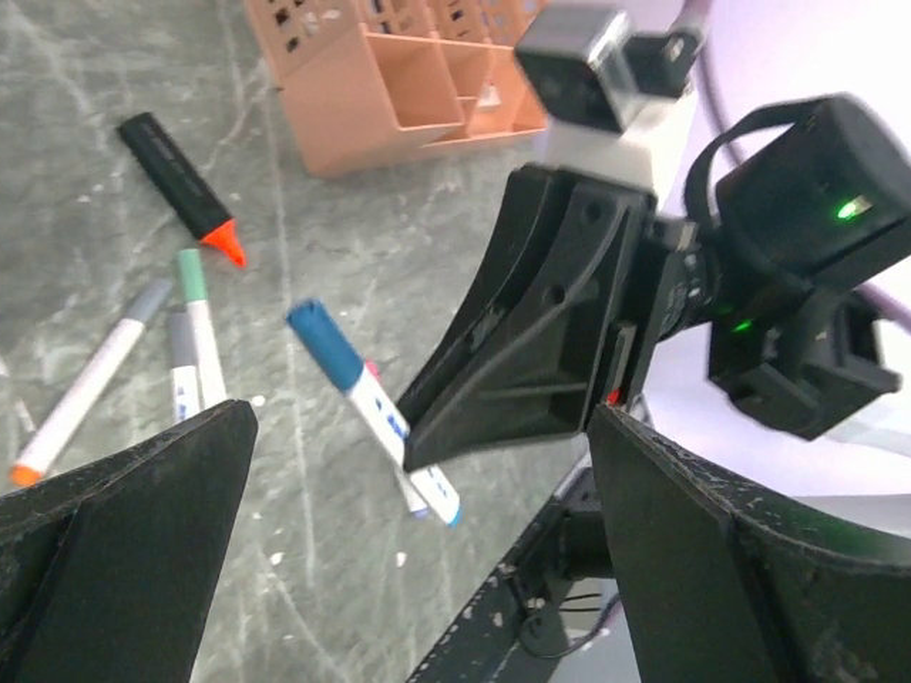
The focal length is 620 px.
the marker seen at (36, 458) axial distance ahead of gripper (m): 0.05
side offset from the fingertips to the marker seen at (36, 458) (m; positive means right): -0.18
